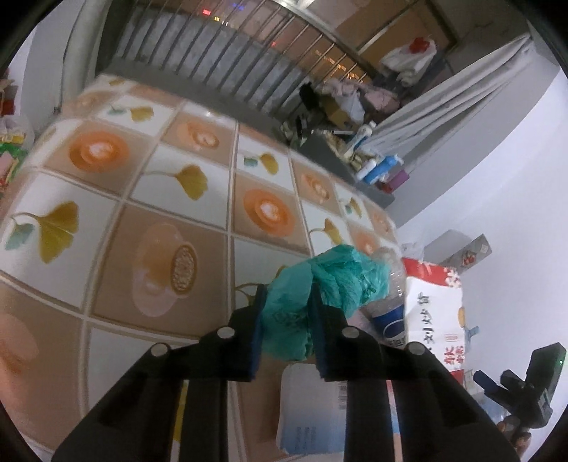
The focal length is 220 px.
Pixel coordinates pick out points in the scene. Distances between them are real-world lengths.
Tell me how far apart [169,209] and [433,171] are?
4.639ft

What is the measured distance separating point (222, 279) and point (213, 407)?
12.1cm

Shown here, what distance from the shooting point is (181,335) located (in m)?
0.12

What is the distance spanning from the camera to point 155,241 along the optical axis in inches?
5.61

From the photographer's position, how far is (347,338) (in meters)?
0.07

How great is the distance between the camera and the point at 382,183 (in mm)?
1065

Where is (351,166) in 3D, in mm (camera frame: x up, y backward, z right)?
(311, -873, 293)

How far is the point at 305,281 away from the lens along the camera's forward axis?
0.12 meters

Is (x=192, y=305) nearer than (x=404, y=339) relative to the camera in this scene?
Yes

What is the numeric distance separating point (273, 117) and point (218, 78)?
2.236 feet

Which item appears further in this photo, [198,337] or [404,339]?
[404,339]

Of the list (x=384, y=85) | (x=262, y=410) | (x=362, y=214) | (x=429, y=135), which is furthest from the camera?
(x=384, y=85)

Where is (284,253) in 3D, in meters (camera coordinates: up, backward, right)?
(-0.015, -0.219, 0.001)

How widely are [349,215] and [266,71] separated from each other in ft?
6.15

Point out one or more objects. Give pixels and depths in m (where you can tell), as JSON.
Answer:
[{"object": "crumpled green plastic bag", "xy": [348, 280], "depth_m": 0.127}, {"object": "table", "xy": [160, 199], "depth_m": 0.163}, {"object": "pale blue packet", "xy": [309, 416], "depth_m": 0.107}, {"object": "clear bottle", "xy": [389, 306]}]

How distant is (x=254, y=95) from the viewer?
1.70m

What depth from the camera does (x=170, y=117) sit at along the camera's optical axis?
23.3cm

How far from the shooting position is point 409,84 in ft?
3.80
